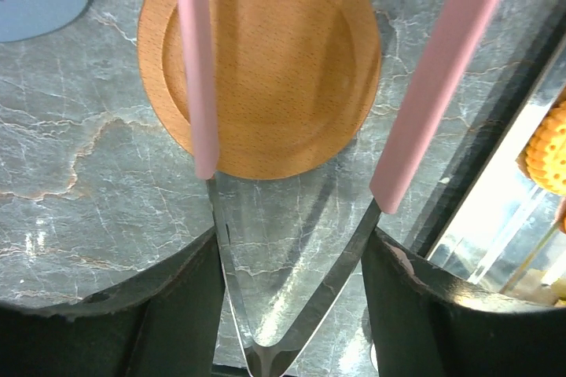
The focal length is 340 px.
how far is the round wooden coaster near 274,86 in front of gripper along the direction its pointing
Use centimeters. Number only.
3.2
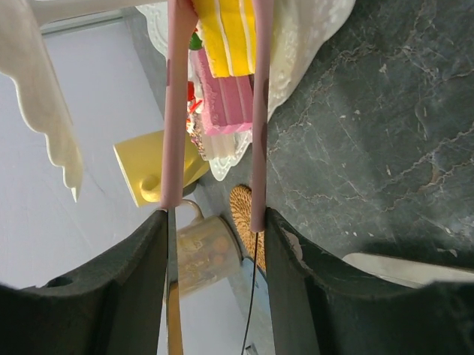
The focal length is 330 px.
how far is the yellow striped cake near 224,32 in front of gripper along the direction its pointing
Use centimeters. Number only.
7.6
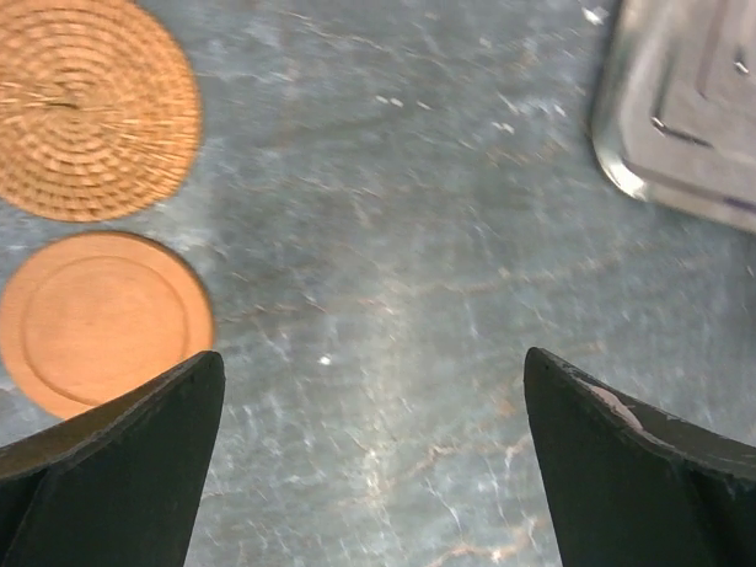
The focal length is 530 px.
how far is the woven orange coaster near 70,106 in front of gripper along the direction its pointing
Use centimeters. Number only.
12.3
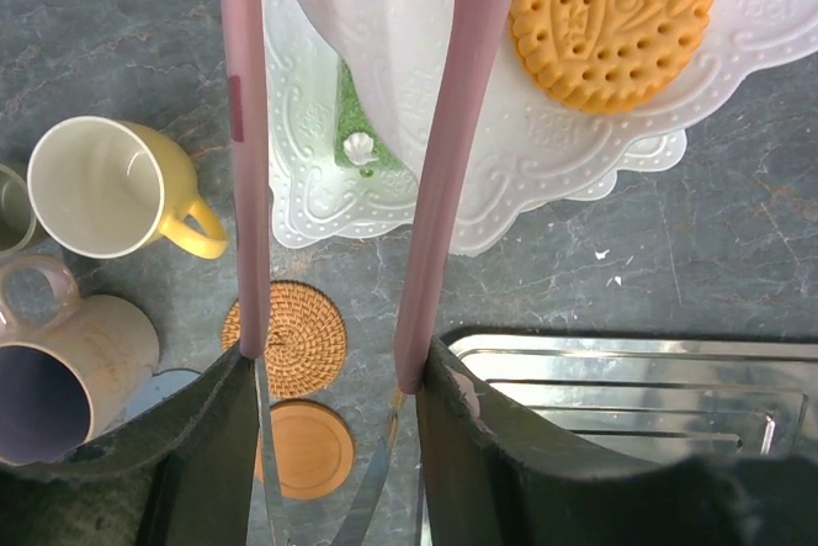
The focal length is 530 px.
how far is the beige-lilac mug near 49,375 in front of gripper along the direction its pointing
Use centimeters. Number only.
11.4
